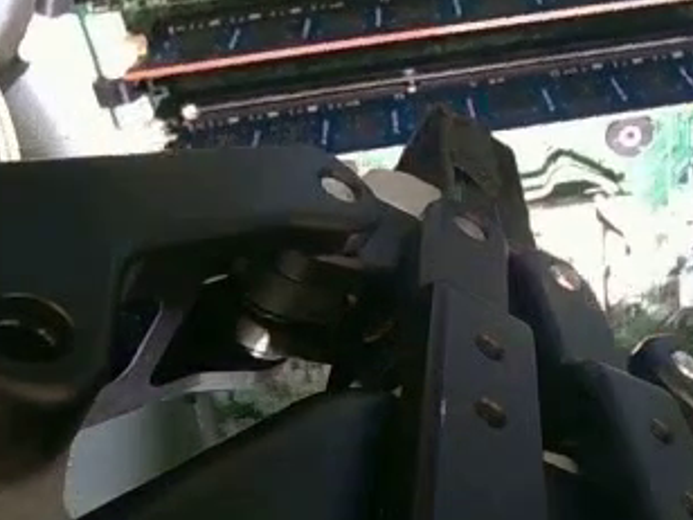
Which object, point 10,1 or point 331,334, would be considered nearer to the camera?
point 331,334

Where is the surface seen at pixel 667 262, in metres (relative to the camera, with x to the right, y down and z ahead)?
(0.088, 0.001, 0.237)

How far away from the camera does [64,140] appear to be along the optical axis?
0.759 feet

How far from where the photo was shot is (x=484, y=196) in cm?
13.2

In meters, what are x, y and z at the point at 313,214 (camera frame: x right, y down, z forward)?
(-0.004, -0.005, 0.104)

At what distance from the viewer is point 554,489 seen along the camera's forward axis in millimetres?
87

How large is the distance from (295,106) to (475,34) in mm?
43

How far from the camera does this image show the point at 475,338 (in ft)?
0.299

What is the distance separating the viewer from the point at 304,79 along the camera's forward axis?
206 millimetres

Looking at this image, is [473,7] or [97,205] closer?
[97,205]

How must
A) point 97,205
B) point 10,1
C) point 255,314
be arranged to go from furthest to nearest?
point 10,1
point 255,314
point 97,205

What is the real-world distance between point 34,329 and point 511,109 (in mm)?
128

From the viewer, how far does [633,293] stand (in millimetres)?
242

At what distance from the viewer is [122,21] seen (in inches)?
8.04

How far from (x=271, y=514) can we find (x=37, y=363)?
21 millimetres

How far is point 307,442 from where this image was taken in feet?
0.260

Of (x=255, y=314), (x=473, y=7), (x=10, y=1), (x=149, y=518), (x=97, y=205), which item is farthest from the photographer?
(x=10, y=1)

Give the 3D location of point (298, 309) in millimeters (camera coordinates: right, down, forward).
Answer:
(-6, 6, 109)

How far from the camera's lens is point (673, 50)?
7.52 inches

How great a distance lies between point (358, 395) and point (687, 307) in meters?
0.184

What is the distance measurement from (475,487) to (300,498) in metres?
0.014

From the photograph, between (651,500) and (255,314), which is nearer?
(651,500)
